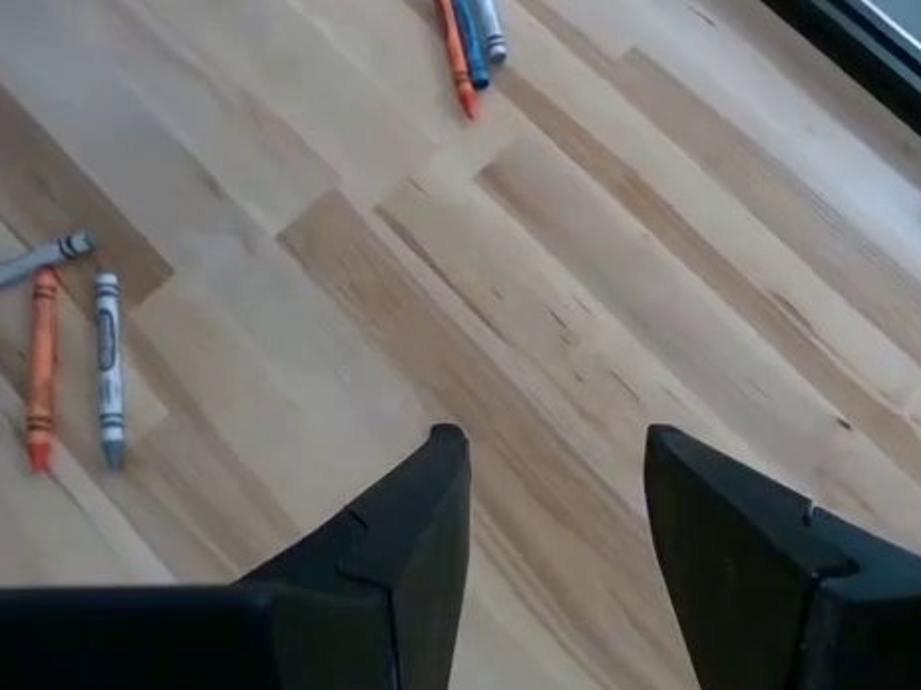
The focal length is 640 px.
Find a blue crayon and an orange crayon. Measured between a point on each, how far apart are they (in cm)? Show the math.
Blue crayon: at (468, 32), depth ≈ 32.8 cm
Orange crayon: at (40, 420), depth ≈ 28.2 cm
Difference across the image ≈ 27.0 cm
Depth difference = 32.8 - 28.2 = 4.6 cm
Total distance = √(difference across the image² + depth difference²) = √(27.0² + 4.6²) = 27.4 cm
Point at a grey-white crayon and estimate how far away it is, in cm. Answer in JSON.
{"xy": [70, 245], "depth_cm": 29.8}
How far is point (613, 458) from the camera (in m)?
0.295
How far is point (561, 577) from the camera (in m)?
0.283
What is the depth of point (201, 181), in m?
0.314
